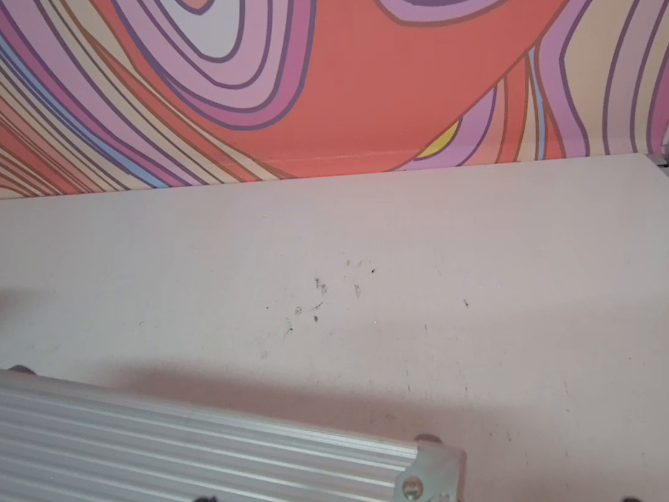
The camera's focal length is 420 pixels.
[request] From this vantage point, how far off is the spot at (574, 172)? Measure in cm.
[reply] 36.5 cm
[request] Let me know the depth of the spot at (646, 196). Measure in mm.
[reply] 321 mm
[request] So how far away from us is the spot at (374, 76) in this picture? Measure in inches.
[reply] 16.2 in
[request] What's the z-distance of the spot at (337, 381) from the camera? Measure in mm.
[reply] 225 mm
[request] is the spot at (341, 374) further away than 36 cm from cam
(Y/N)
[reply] N
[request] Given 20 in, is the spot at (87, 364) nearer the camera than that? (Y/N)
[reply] Y
